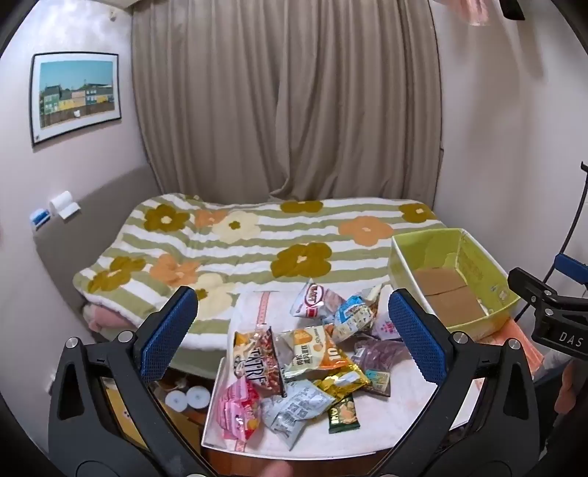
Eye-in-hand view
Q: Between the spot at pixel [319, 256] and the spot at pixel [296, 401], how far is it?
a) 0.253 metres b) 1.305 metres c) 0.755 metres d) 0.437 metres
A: c
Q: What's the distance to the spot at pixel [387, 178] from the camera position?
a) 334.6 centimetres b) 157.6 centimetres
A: b
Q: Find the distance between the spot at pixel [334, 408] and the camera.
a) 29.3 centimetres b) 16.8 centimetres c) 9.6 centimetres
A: a
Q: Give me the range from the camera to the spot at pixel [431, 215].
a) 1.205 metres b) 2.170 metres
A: a
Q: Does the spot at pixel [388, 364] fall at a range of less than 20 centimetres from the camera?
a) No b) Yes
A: a
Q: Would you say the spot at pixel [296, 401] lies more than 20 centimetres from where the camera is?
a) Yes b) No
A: a
